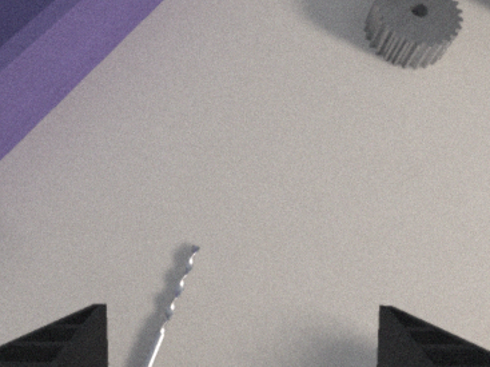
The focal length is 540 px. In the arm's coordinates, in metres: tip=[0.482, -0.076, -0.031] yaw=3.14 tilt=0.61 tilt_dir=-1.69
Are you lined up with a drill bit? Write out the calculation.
Drill bit: at (170, 311)
Where the gripper would land if lowered vertically: (227, 356)
Gap right in the picture ≈ -0.021 m
Gap up in the picture ≈ 0.014 m
Picture right, in the arm's axes = (cos(yaw), sin(yaw)) = (cos(3.14), sin(3.14)) = (-1.000, 0.002)
Picture up, in the arm's axes = (-sin(yaw), cos(yaw)) = (-0.002, -1.000)
Move = gap right × picture right + gap up × picture up = -0.021 × (-1.000, 0.002) + 0.014 × (-0.002, -1.000) = (0.021, -0.014) m
Target = tip + move = (0.482, -0.076) + (0.021, -0.014) = (0.503, -0.090) m
Distance to move = √(0.021² + (-0.014)²) = 0.025 m
Lined up (within 0.02 m)? 0.025 ≥ 0.02, so no
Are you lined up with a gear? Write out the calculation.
Gear: at (413, 23)
Where the gripper would land if lowered vertically: (227, 356)
Gap right in the picture ≈ 0.081 m
Gap up in the picture ≈ 0.138 m
Picture right, in the arm's axes = (cos(yaw), sin(yaw)) = (cos(3.14), sin(3.14)) = (-1.000, 0.002)
Picture up, in the arm's axes = (-sin(yaw), cos(yaw)) = (-0.002, -1.000)
Move = gap right × picture right + gap up × picture up = 0.081 × (-1.000, 0.002) + 0.138 × (-0.002, -1.000) = (-0.081, -0.138) m
Target = tip + move = (0.482, -0.076) + (-0.081, -0.138) = (0.401, -0.214) m
Distance to move = √((-0.081)² + (-0.138)²) = 0.160 m
Lined up (within 0.02 m)? 0.160 ≥ 0.02, so no
